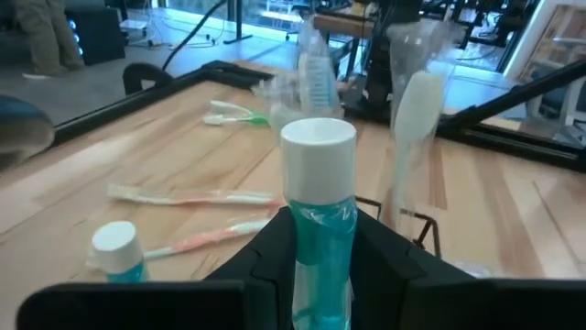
<question>Judge whether point (489, 268) lies more than 20 inches away from the camera.
A. No B. Yes</question>
<answer>A</answer>
<question>Judge whether the small teal bottle near (115, 249) lies more than 10 inches away from the camera.
A. No B. Yes</question>
<answer>A</answer>
<question>Judge whether point (550, 39) lies more than 70 inches away from the camera.
A. Yes B. No</question>
<answer>A</answer>
<question>Judge whether the white cap near (319, 165) lies more than 2 inches away from the camera.
A. Yes B. No</question>
<answer>A</answer>
<question>Judge whether point (114, 33) lies more than 50 inches away from the camera.
A. No B. Yes</question>
<answer>B</answer>
